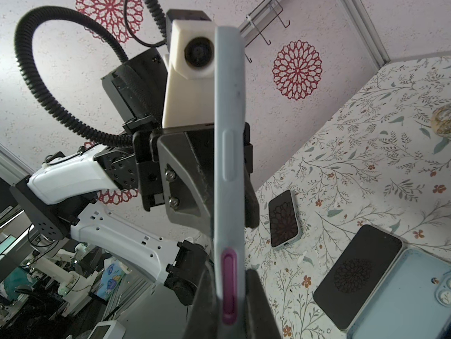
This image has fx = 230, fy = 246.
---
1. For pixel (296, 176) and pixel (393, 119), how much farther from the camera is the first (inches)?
4.9 inches
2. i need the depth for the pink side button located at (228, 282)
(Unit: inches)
3.1 inches
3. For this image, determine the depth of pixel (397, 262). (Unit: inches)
12.7 inches
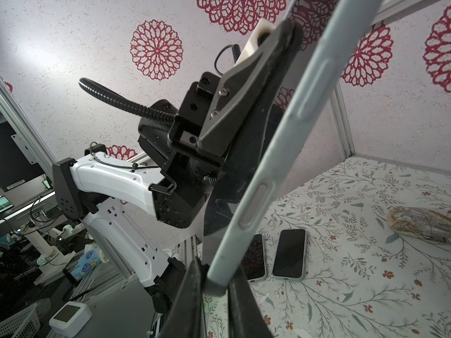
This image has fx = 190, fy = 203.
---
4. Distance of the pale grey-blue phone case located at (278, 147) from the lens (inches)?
2.6 inches
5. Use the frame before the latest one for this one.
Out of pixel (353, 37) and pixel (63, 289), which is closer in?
pixel (353, 37)
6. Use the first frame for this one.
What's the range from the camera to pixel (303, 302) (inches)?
15.4 inches
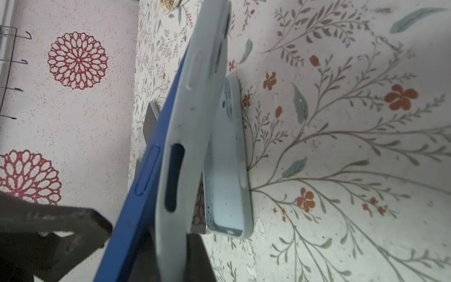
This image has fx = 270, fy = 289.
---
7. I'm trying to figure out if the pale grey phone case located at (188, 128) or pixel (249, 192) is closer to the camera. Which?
the pale grey phone case located at (188, 128)
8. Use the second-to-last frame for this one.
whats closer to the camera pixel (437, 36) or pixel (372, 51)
pixel (437, 36)
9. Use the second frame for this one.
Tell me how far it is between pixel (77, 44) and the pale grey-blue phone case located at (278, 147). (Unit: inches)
30.3 inches
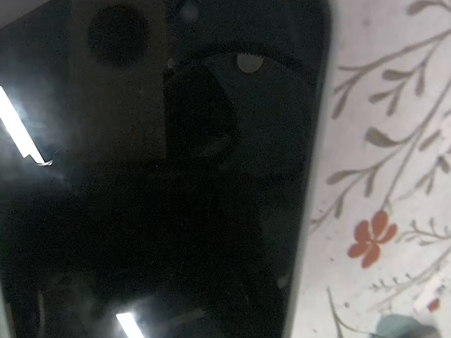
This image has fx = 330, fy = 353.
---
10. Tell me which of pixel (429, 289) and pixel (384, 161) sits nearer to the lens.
pixel (384, 161)
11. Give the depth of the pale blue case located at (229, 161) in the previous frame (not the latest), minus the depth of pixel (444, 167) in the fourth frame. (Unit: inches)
6.4 inches
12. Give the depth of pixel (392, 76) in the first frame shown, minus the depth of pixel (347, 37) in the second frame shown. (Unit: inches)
22.0 inches
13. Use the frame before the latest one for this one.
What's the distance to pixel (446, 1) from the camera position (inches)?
5.7 inches
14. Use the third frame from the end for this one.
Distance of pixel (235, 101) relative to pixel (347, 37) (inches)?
2.7 inches
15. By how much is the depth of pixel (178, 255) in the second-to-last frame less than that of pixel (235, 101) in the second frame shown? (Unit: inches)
1.4 inches
